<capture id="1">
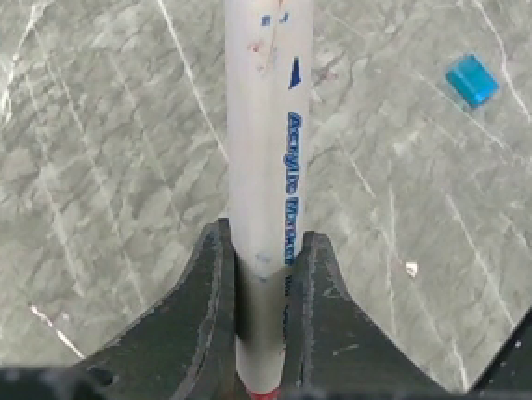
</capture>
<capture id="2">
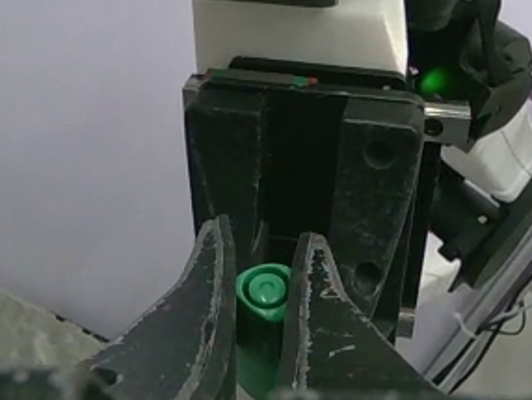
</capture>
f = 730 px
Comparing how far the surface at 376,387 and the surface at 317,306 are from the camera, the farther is the surface at 317,306.
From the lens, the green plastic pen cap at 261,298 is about 10.9 centimeters away.
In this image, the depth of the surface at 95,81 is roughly 70.4 centimeters.
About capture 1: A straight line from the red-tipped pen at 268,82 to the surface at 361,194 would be 36.1 centimeters long.
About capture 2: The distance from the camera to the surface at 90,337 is 72.6 centimeters.
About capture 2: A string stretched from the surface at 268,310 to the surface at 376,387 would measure 3.4 centimeters.
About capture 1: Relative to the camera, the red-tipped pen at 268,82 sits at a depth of 10.1 centimeters.
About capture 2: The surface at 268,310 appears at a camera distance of 10.7 centimeters.
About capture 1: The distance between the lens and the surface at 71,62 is 44.4 centimeters.
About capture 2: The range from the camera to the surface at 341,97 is 18.5 centimeters.
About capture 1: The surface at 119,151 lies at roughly 43.2 centimeters from the camera.
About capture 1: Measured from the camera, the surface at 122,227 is 41.8 centimeters away.
